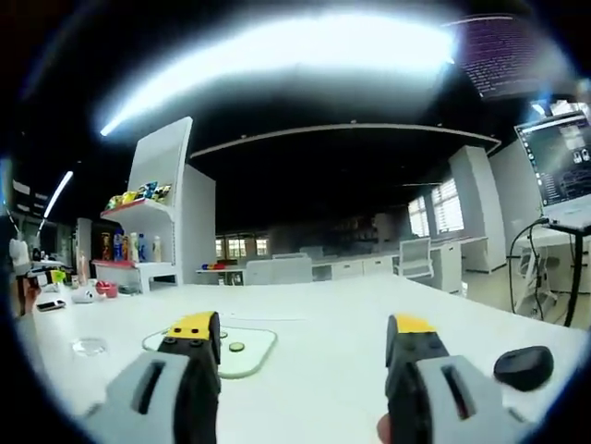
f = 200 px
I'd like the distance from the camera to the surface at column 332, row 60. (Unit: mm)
I'd say 1669 mm.
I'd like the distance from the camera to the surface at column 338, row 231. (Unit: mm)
I'd say 4246 mm.
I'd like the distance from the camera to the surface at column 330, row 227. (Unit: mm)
I'd say 4272 mm.
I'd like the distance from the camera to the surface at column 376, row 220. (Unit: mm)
I'd say 4271 mm.
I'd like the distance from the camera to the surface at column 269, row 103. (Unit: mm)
I'd say 2296 mm.
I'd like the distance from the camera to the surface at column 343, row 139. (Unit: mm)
I'd say 3217 mm.
